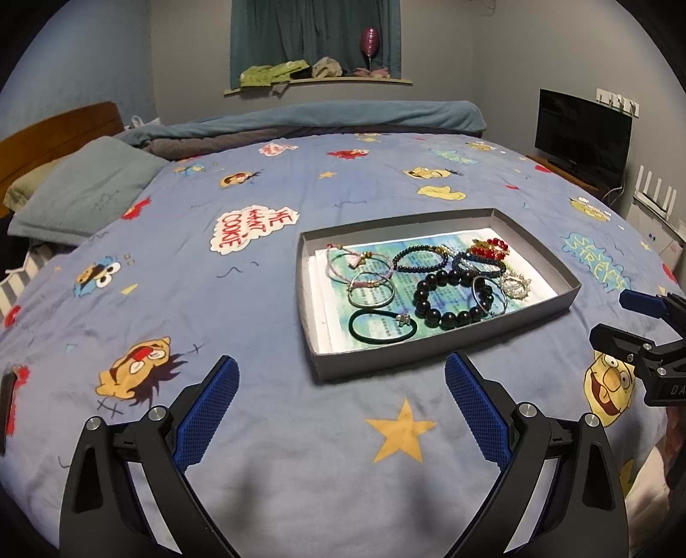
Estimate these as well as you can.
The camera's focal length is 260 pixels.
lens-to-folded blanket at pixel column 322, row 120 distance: 101 cm
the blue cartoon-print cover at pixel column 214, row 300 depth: 28 cm
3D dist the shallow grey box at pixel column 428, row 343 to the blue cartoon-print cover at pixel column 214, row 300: 24 cm
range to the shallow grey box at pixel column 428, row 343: 19 cm
